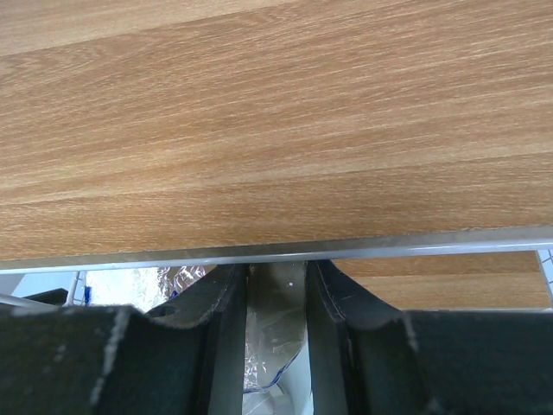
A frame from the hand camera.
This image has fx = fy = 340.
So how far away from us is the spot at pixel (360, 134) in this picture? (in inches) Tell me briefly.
About 3.7 in from the camera.
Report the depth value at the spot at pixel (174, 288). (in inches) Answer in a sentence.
It's roughly 5.4 in from the lens.
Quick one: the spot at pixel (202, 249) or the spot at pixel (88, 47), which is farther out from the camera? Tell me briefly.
the spot at pixel (88, 47)
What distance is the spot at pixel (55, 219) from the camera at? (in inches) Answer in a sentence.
The spot at pixel (55, 219) sits about 4.1 in away.
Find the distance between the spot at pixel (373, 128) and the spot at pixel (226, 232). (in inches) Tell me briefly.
~2.0 in
